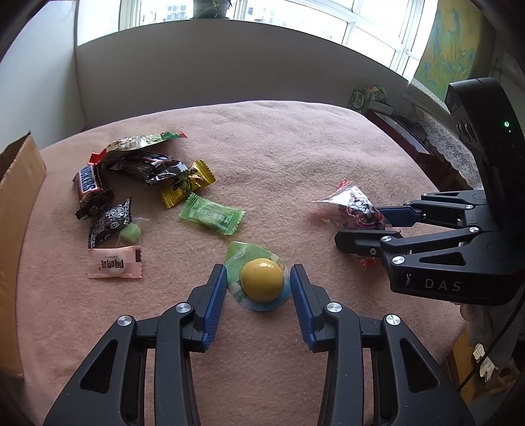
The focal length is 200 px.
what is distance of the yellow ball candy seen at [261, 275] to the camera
~11.2 cm.

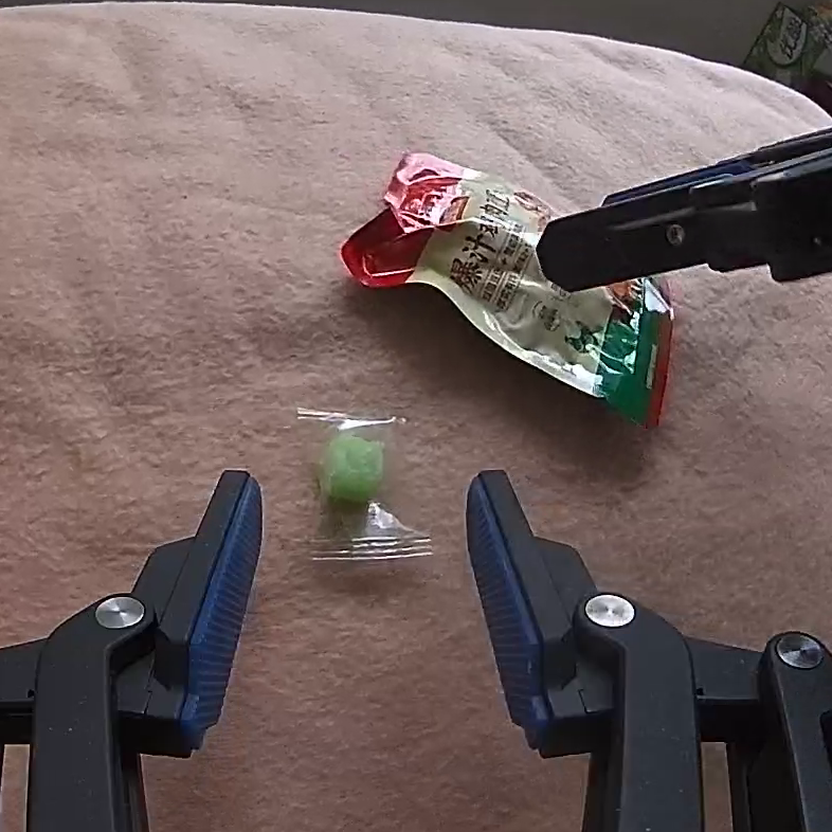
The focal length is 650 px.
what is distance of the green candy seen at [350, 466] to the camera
~13.5 cm.

